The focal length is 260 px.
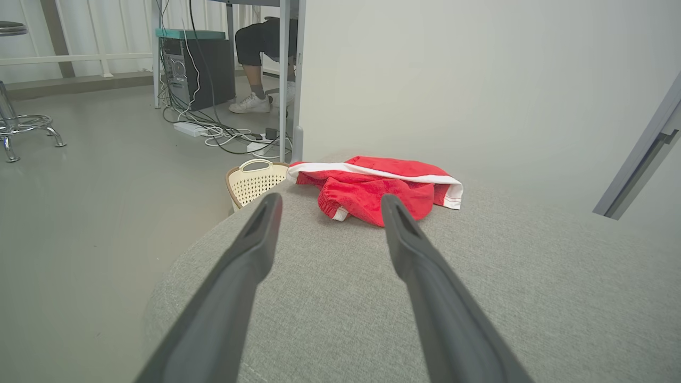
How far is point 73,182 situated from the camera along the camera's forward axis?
3.570 feet

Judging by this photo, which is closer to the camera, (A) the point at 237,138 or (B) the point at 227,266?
(B) the point at 227,266

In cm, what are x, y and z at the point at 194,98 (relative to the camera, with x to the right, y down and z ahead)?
(-98.2, -59.0, 176.4)

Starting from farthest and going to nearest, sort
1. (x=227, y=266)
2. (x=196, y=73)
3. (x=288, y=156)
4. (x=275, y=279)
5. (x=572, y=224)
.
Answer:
(x=196, y=73), (x=288, y=156), (x=572, y=224), (x=275, y=279), (x=227, y=266)

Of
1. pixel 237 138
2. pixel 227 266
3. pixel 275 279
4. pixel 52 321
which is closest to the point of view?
pixel 227 266

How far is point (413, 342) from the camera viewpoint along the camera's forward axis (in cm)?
21.6

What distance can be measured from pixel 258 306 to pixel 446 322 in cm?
21.3

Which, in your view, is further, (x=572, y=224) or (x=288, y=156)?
(x=288, y=156)

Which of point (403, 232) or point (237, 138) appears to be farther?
point (237, 138)

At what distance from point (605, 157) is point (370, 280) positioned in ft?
2.448

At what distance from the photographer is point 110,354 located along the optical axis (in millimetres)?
555

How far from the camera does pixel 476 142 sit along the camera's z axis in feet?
2.479

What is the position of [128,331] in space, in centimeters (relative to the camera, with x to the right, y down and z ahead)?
(-50.0, 35.1, 60.0)

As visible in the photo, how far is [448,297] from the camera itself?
0.065m

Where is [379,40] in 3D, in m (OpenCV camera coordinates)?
(0.121, -0.433, 0.776)

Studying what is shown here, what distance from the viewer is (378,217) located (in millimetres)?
332

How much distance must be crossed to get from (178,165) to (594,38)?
1.545 m

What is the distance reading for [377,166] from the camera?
0.417 metres

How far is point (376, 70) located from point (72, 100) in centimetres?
262.8

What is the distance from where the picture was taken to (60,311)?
24.41 inches

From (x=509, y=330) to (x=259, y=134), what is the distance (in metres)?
1.506

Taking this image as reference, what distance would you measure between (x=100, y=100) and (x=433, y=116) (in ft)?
8.607

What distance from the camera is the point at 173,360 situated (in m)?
0.050
